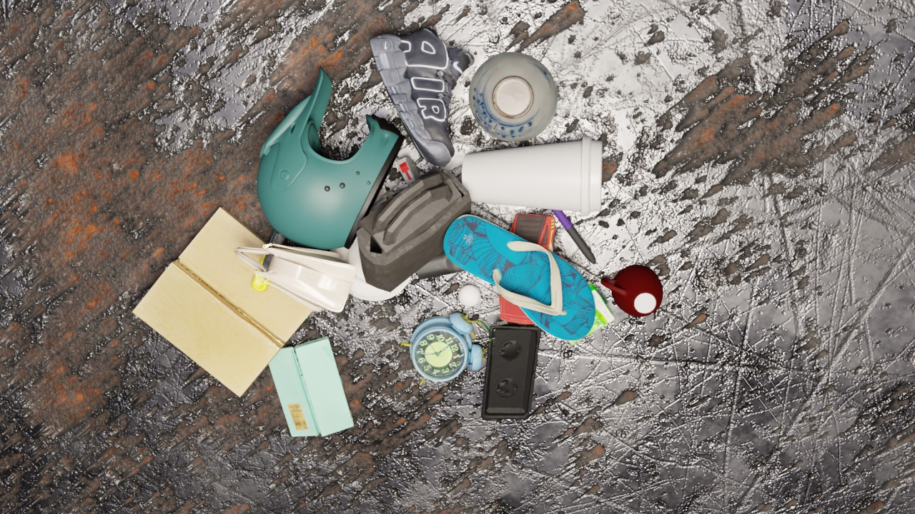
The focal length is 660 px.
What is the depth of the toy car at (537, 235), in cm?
111.8
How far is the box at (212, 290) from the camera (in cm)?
120.0
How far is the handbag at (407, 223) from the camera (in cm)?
103.9
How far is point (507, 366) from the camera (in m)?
1.146
